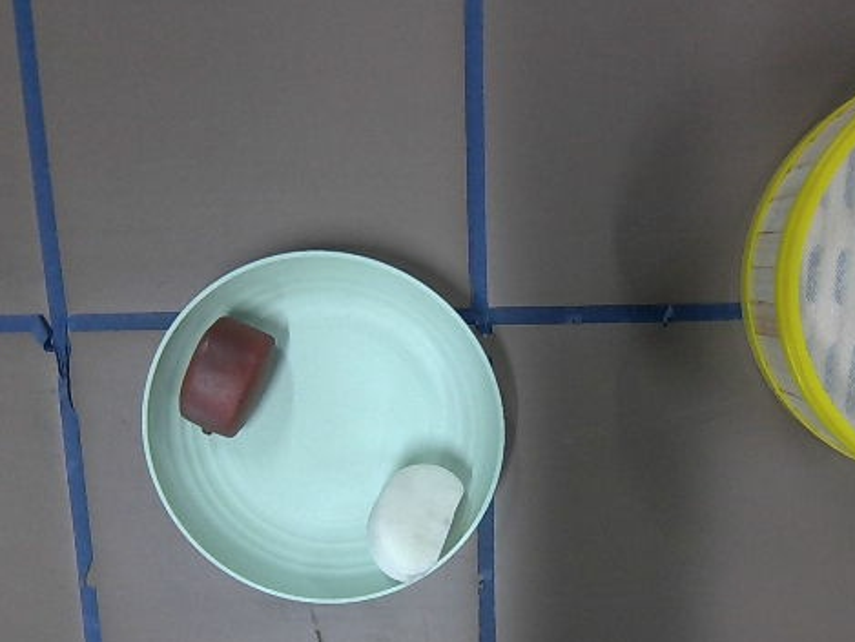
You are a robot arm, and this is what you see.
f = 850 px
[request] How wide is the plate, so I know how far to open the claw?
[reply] Approx. 20.1 centimetres.
